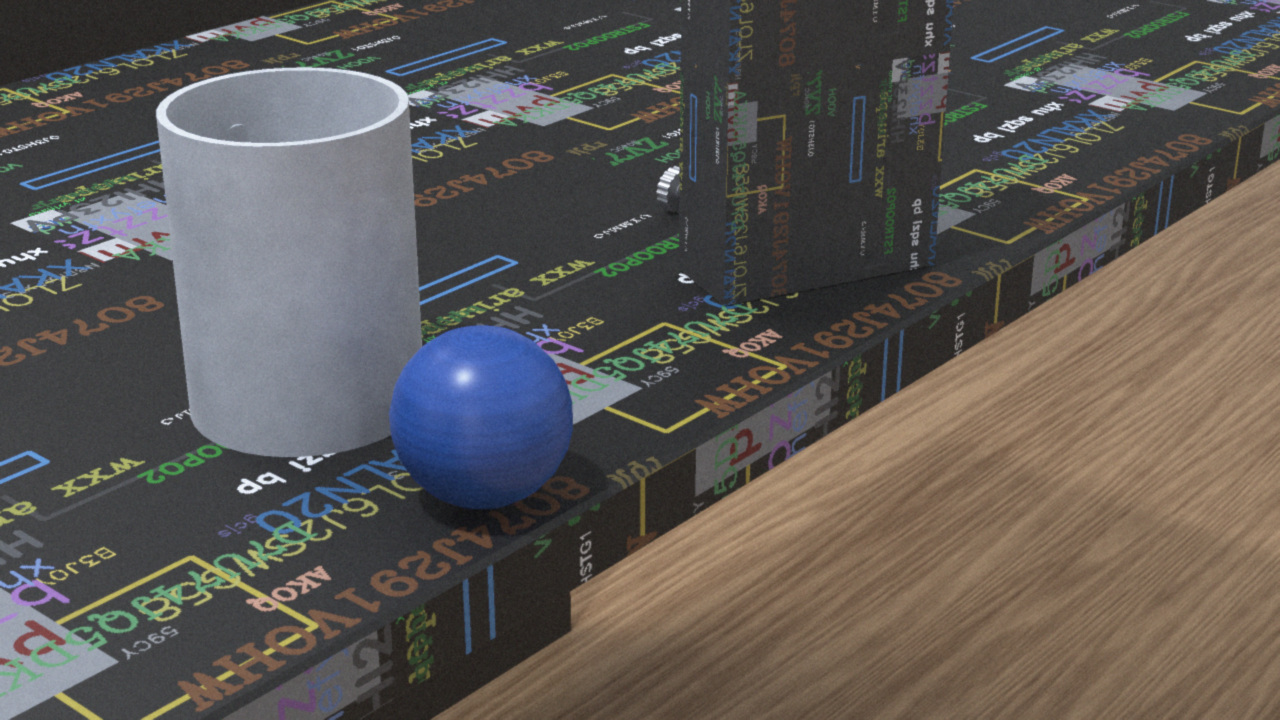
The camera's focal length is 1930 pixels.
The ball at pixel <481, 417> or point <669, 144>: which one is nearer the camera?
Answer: ball at pixel <481, 417>
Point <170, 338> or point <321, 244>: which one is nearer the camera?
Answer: point <321, 244>
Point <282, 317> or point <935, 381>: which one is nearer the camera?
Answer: point <282, 317>
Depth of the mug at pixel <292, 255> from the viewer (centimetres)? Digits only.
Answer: 60.4
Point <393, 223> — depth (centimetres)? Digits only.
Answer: 62.2
